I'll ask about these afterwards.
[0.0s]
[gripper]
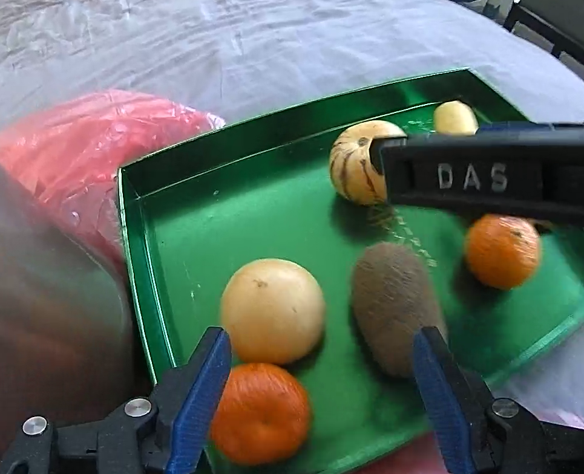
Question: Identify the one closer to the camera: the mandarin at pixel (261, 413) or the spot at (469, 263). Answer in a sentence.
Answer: Of the two, the mandarin at pixel (261, 413) and the spot at (469, 263), the one nearest the camera is the mandarin at pixel (261, 413).

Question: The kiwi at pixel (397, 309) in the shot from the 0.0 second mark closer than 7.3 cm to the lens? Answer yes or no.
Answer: no

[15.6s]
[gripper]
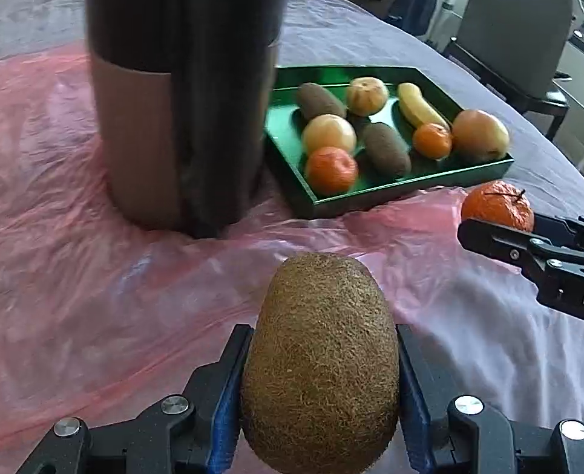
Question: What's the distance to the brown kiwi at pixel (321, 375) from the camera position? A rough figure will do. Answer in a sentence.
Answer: In camera coordinates, the brown kiwi at pixel (321, 375) has a depth of 8 cm.

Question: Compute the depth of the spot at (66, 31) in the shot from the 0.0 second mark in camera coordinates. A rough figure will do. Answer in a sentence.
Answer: The camera is separated from the spot at (66, 31) in the shot from the 0.0 second mark by 52 cm.

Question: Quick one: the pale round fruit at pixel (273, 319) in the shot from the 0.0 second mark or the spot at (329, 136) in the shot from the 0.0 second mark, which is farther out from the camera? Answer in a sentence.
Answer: Of the spot at (329, 136) in the shot from the 0.0 second mark and the pale round fruit at pixel (273, 319) in the shot from the 0.0 second mark, the camera is farther from the spot at (329, 136) in the shot from the 0.0 second mark.

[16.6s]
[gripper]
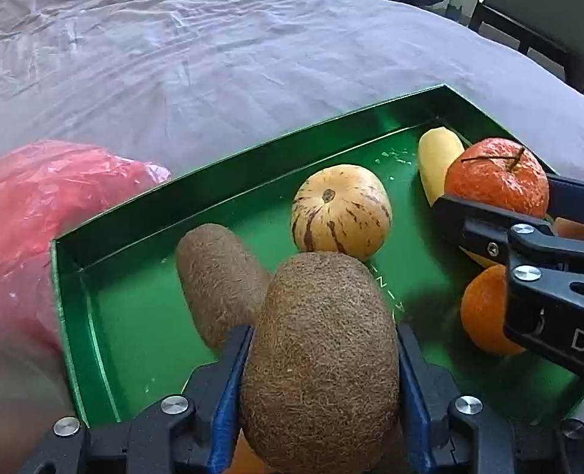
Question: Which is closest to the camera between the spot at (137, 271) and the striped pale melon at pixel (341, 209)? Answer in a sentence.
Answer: Between the spot at (137, 271) and the striped pale melon at pixel (341, 209), the one closer to the camera is the striped pale melon at pixel (341, 209).

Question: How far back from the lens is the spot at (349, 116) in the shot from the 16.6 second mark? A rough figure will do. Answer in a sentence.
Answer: Measured from the camera, the spot at (349, 116) in the shot from the 16.6 second mark is 24 cm away.

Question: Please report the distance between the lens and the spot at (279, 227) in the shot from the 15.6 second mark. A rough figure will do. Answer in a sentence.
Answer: In camera coordinates, the spot at (279, 227) in the shot from the 15.6 second mark has a depth of 29 cm.

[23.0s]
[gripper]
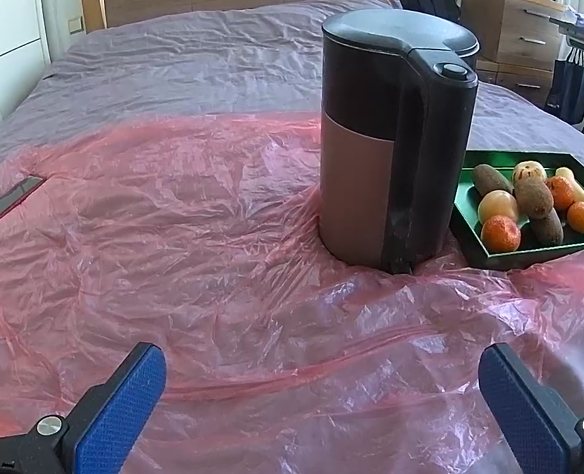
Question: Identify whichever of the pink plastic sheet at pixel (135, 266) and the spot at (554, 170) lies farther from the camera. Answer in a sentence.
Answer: Given the pink plastic sheet at pixel (135, 266) and the spot at (554, 170), the farther one from the lens is the spot at (554, 170).

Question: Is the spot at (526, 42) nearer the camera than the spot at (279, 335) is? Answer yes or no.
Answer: no

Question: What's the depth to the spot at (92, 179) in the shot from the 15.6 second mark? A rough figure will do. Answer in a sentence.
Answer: From the lens, the spot at (92, 179) in the shot from the 15.6 second mark is about 30 cm away.

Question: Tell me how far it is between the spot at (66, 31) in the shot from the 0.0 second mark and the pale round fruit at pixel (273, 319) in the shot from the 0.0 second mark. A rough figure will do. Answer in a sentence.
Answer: The spot at (66, 31) in the shot from the 0.0 second mark and the pale round fruit at pixel (273, 319) in the shot from the 0.0 second mark are 68 cm apart.

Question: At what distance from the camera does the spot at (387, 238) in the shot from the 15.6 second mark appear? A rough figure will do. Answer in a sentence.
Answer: Relative to the camera, the spot at (387, 238) in the shot from the 15.6 second mark sits at a depth of 31 cm.

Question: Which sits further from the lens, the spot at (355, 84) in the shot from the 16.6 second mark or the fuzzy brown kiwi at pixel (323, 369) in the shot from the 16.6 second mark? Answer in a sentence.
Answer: Between the spot at (355, 84) in the shot from the 16.6 second mark and the fuzzy brown kiwi at pixel (323, 369) in the shot from the 16.6 second mark, the one that lies farther from the camera is the spot at (355, 84) in the shot from the 16.6 second mark.

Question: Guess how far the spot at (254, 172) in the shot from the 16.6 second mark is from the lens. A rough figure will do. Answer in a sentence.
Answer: The depth of the spot at (254, 172) in the shot from the 16.6 second mark is 23 cm.

